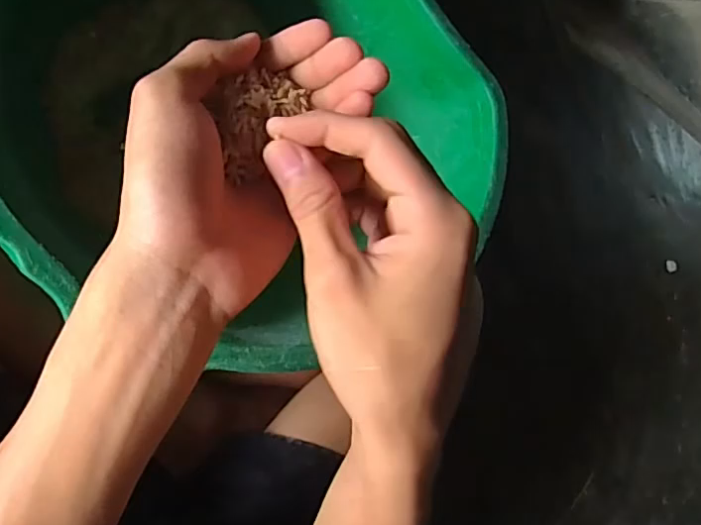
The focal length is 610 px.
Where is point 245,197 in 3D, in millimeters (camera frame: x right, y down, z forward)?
(-43, -27, 250)

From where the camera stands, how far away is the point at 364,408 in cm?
22.9

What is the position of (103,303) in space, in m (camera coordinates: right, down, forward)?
(-0.092, 0.014, 0.215)

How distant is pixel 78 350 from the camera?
8.67 inches

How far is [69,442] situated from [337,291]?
0.411 feet

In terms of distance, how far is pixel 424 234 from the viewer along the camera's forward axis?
222mm

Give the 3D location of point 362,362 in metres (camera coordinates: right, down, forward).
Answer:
(0.005, 0.036, 0.224)

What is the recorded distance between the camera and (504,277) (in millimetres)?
852

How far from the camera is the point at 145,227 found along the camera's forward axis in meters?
0.213

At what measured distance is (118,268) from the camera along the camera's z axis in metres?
0.214

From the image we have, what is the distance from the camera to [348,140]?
232 mm

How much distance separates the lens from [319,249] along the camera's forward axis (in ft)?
0.759

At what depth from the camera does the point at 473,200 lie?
524 millimetres
